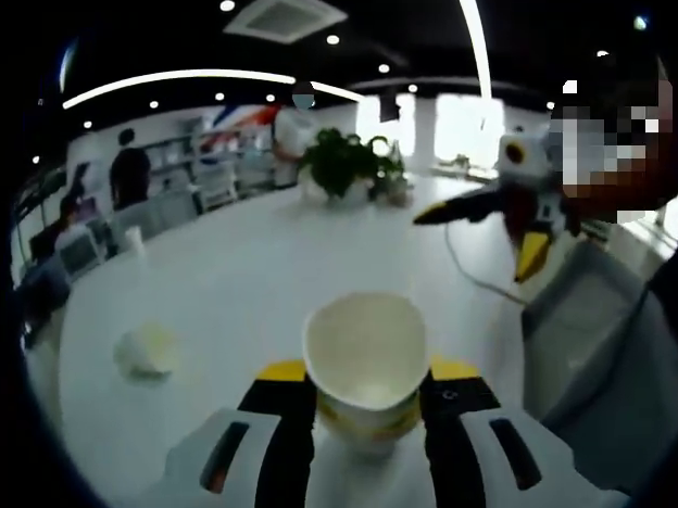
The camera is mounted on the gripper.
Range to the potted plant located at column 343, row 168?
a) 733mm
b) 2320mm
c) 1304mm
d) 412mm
a)
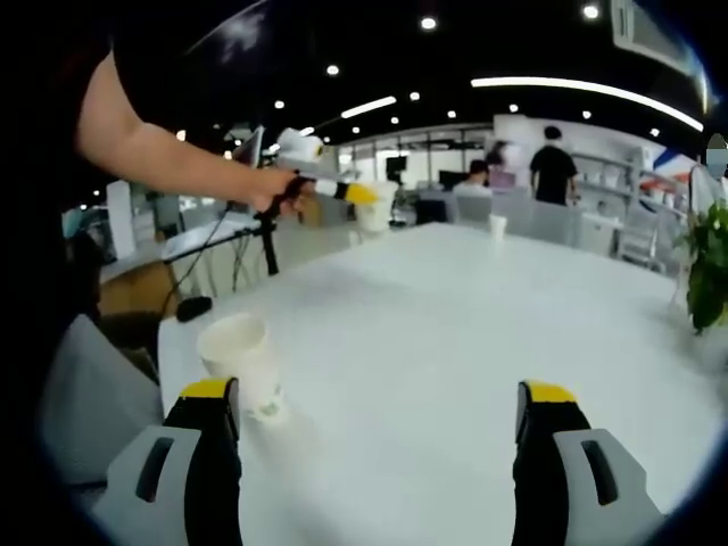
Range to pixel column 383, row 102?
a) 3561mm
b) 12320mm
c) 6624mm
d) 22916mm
a)
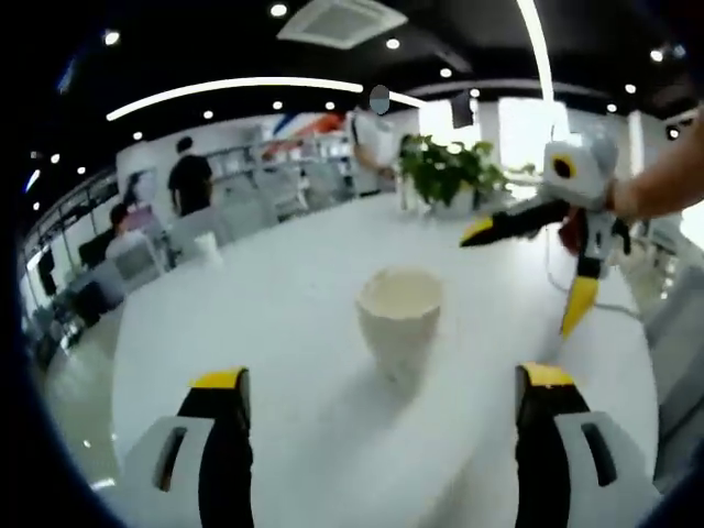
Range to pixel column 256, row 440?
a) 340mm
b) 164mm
b)
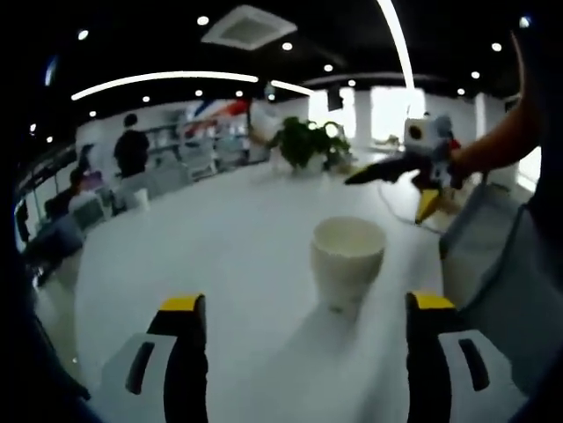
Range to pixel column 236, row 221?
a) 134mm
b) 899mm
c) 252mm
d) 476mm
d)
